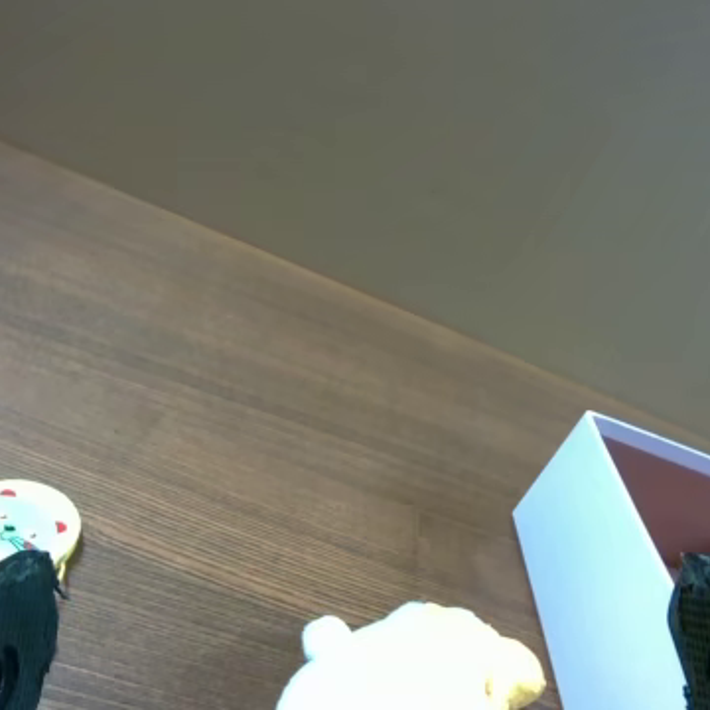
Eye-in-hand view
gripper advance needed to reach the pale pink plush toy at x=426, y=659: 3 inches
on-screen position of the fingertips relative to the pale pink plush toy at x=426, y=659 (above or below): above
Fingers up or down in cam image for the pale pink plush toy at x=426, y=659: down
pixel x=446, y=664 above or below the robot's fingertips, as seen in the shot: below
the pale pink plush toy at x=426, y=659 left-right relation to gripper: right
